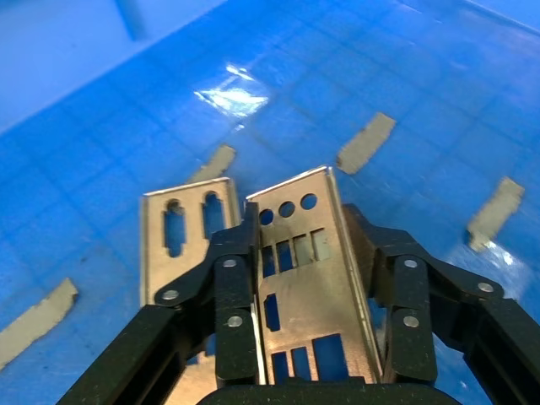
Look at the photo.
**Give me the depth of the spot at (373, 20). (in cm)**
32.5

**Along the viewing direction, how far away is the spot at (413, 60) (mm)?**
299

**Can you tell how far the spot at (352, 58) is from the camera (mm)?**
302

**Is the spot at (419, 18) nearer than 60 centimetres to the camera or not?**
yes

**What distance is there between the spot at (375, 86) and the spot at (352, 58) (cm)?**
3.5

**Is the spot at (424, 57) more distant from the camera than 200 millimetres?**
yes

